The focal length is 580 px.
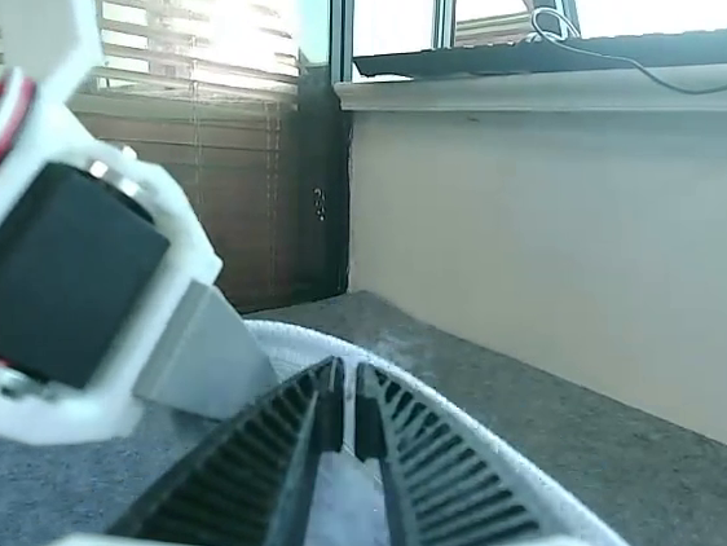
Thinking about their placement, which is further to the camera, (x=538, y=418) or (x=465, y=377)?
(x=465, y=377)

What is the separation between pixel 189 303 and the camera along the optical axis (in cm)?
11.4

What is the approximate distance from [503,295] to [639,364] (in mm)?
145

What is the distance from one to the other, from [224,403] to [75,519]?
278 mm

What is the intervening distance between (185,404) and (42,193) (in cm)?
5.1

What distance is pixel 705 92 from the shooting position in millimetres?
357

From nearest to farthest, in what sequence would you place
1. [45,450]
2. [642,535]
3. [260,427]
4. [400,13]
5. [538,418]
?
[260,427] → [642,535] → [45,450] → [538,418] → [400,13]

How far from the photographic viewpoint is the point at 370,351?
591 mm

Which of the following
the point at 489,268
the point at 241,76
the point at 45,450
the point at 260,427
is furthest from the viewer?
the point at 241,76

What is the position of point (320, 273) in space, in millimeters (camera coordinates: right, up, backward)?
(-57, -1, -774)

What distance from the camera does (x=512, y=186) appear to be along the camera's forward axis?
545 millimetres

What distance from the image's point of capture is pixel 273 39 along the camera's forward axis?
681 mm

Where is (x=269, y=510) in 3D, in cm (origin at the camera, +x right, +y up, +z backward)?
(-1.4, -3.5, -8.7)

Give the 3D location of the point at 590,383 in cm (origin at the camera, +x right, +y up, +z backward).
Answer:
(20.1, -9.8, -51.1)

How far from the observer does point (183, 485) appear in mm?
88

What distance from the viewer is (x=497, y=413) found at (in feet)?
1.536

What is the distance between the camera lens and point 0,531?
1.103ft

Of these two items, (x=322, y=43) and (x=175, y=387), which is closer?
(x=175, y=387)

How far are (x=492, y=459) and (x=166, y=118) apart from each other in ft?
2.031

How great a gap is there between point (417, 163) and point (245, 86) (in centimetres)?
21.9

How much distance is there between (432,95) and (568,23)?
0.438 meters

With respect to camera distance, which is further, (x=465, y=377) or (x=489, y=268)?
(x=489, y=268)

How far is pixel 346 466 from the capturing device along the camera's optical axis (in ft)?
0.430
